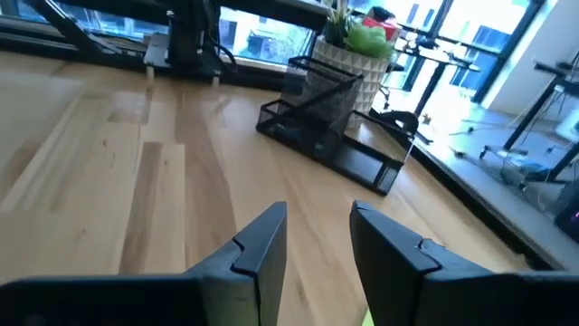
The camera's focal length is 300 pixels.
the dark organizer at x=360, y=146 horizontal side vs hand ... right
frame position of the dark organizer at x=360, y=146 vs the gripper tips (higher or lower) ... higher
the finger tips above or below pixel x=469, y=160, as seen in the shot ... below
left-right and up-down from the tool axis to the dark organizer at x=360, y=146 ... right by 3 inches, down by 3 inches
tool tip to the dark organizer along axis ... 13 inches
